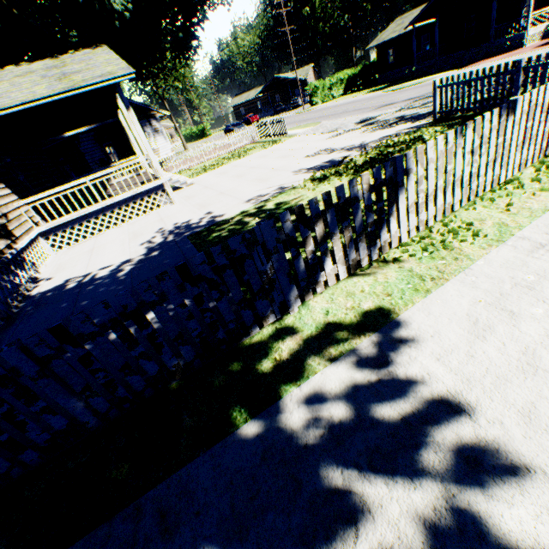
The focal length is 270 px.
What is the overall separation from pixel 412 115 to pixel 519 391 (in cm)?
1349

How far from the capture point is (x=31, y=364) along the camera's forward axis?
240 cm

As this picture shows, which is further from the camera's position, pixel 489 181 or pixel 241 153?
pixel 241 153

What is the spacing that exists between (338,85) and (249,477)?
48.1 m

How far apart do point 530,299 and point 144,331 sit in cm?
384

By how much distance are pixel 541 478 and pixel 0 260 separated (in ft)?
33.7

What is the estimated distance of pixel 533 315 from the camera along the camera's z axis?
256cm

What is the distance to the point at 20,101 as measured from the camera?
836 centimetres

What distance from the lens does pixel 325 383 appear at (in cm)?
262

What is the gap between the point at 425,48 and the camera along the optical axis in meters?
40.9

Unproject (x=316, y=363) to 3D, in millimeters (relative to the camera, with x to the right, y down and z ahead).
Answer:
(431, 919, 2842)

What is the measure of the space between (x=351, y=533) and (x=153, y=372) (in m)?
2.25

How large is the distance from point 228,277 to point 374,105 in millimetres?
22288

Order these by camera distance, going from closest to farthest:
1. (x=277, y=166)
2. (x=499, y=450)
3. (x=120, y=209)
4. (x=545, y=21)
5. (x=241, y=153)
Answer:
1. (x=499, y=450)
2. (x=277, y=166)
3. (x=120, y=209)
4. (x=241, y=153)
5. (x=545, y=21)

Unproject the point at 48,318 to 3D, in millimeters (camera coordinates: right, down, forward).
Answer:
(-4757, 930, 5777)

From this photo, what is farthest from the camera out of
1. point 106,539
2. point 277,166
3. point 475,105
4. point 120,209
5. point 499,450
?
point 120,209

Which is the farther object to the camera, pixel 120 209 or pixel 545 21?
pixel 545 21

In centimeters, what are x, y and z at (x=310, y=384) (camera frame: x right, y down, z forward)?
(34, 107, 265)

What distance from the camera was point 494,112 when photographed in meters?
3.98

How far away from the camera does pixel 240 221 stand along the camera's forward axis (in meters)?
7.28

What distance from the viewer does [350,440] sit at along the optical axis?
214 cm

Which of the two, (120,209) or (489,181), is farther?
(120,209)

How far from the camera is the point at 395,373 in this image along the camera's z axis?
8.16 feet
